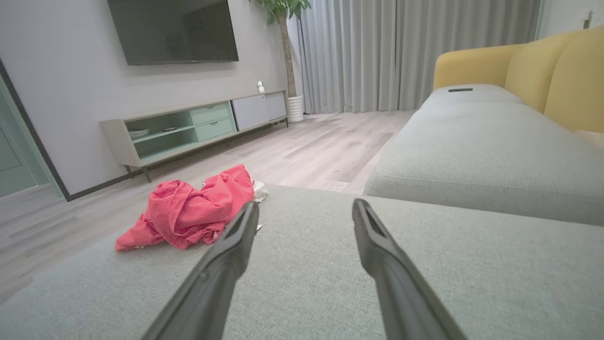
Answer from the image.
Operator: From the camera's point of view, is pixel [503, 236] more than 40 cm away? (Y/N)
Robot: N
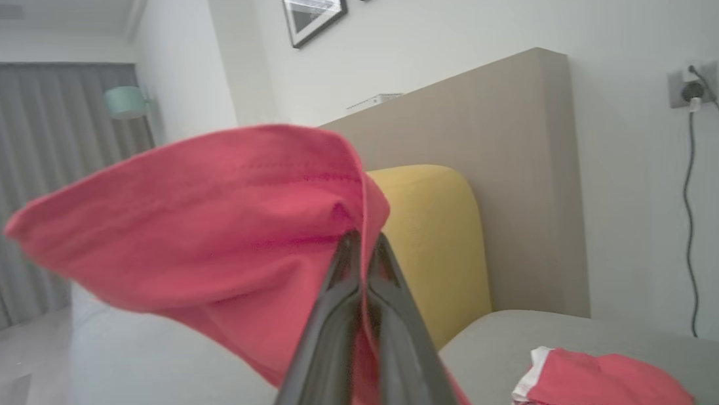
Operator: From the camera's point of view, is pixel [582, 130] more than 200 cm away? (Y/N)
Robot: N
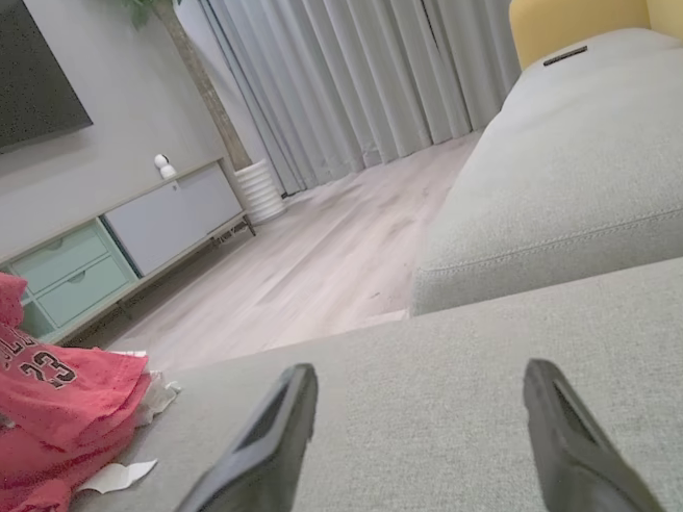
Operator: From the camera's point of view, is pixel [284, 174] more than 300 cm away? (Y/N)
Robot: Y
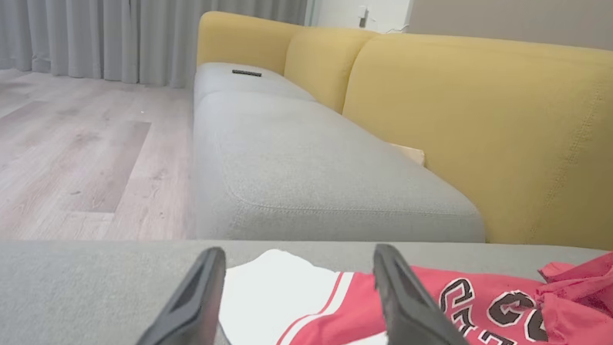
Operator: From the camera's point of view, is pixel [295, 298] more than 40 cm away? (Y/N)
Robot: N
